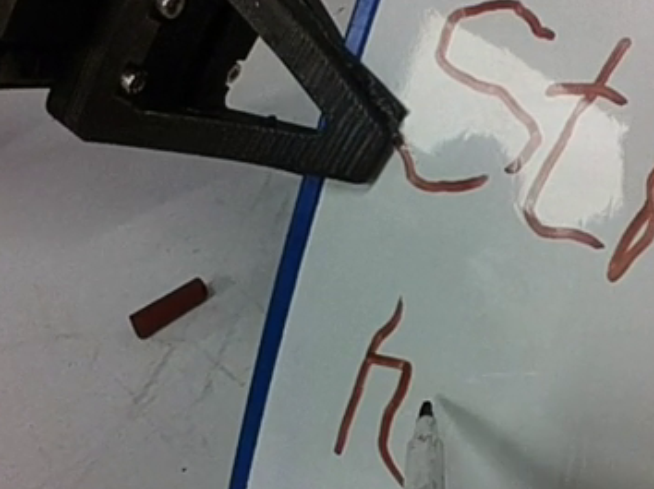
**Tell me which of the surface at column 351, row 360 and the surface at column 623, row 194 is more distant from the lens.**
The surface at column 351, row 360 is more distant.

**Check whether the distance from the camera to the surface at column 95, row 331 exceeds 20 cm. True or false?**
true

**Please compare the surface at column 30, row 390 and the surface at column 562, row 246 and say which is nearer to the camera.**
The surface at column 562, row 246 is nearer the lens.

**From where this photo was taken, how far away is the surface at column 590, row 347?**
Depth: 12.8 cm.

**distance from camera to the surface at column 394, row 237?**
Its depth is about 14.8 cm.

